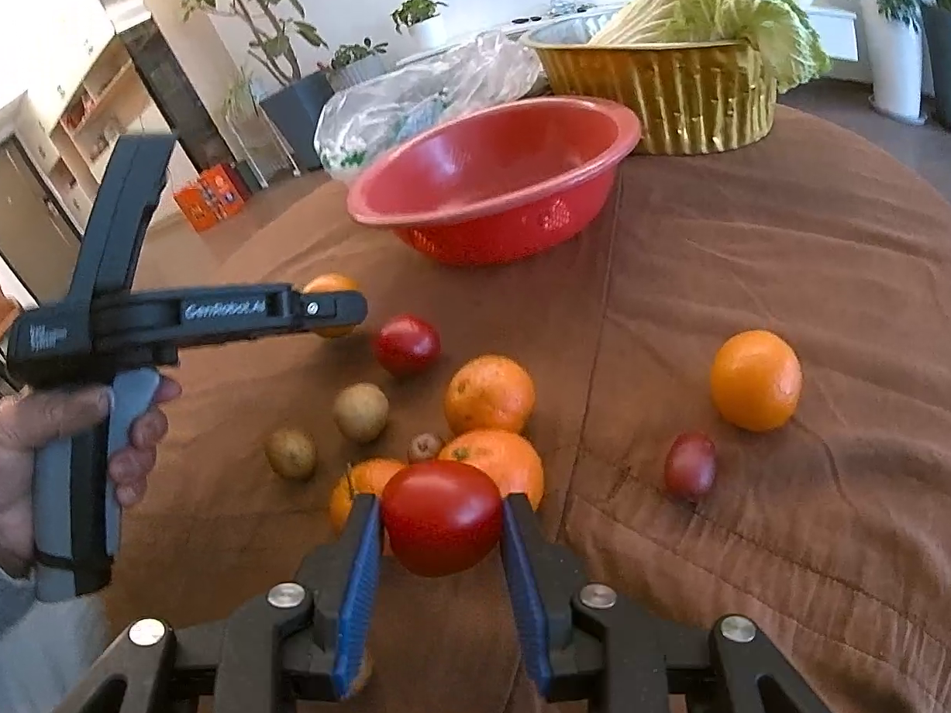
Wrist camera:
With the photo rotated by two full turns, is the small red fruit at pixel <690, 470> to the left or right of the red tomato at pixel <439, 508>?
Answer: right
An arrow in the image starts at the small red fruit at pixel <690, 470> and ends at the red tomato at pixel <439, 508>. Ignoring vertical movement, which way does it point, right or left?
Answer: left
